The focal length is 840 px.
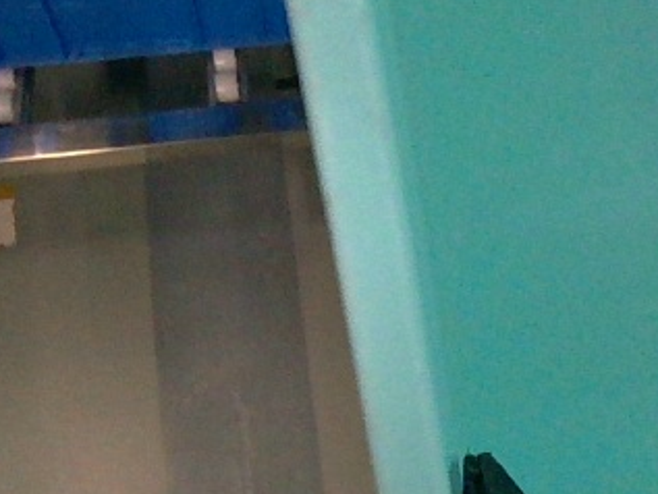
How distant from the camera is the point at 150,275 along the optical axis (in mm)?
1048

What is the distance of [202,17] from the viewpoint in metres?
0.84

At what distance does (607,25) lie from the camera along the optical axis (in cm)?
14.4

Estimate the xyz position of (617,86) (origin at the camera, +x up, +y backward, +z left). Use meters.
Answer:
(0.028, -0.146, -0.050)

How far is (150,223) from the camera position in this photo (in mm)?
1081

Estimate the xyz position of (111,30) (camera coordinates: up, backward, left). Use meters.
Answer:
(0.210, -0.844, 0.211)

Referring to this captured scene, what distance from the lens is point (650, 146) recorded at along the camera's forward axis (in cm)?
14.7

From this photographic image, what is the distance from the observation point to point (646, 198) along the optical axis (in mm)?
149

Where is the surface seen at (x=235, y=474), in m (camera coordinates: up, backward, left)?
(-0.262, -0.958, 0.107)

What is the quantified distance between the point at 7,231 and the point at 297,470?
1.540 feet

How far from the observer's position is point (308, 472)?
0.98 meters

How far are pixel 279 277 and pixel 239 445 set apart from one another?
216 millimetres

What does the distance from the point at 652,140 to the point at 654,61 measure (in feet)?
0.04

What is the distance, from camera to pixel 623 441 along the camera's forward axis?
0.15 m

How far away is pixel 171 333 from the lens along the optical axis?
3.340 feet

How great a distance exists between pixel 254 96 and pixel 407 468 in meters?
0.89
